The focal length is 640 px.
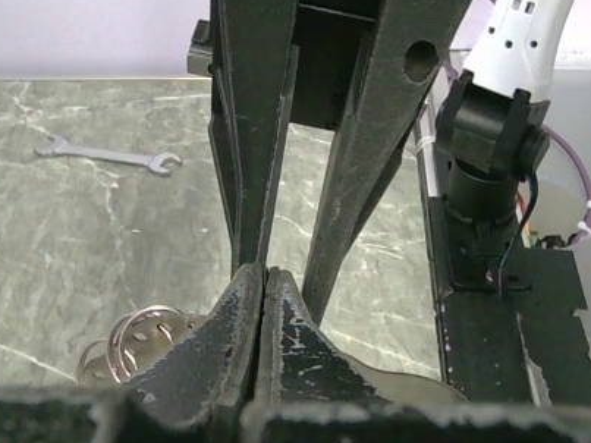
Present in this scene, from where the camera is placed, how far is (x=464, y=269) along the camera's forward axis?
0.557m

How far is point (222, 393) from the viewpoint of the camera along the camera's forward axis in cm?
7.9

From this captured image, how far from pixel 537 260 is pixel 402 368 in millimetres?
169

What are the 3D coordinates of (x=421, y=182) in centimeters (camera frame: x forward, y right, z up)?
(65.0, 12.9, 4.0)

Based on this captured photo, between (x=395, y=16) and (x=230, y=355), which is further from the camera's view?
(x=395, y=16)

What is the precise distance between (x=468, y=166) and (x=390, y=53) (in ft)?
1.403

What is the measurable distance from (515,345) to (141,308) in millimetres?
315

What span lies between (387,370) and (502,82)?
241 millimetres

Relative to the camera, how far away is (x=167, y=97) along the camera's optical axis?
773 millimetres

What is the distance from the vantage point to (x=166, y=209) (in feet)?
2.090

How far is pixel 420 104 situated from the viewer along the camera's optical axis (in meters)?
0.155

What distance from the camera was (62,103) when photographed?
0.771 m

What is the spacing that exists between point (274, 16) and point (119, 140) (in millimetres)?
609

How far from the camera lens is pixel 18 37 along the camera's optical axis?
2.728ft

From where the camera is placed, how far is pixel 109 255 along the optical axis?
598 mm

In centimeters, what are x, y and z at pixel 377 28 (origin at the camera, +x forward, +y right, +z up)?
(14.5, 1.9, 4.5)

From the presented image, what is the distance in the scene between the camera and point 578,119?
71.1cm

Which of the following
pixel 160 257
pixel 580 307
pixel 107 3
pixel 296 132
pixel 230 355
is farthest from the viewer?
pixel 107 3

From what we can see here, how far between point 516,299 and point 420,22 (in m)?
0.442

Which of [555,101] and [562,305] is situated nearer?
[562,305]

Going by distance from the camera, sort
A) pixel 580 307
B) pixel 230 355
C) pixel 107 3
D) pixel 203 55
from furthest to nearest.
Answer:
1. pixel 107 3
2. pixel 580 307
3. pixel 203 55
4. pixel 230 355

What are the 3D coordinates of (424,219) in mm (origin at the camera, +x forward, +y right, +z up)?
(616, 125, 2)

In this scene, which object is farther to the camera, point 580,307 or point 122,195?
point 122,195
